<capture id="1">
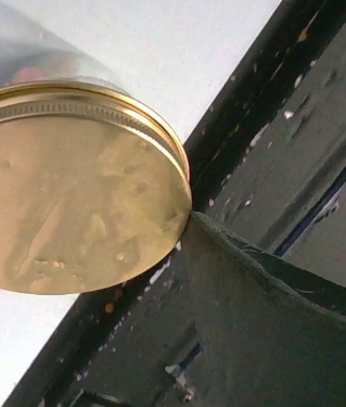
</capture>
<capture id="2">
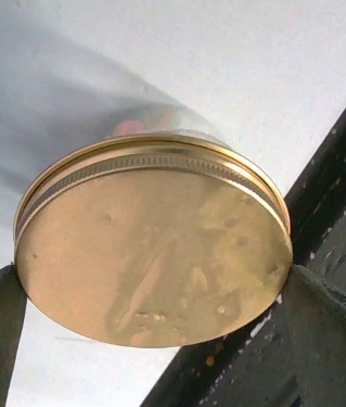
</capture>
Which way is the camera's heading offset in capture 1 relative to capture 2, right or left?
right
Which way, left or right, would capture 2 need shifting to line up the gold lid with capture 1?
left
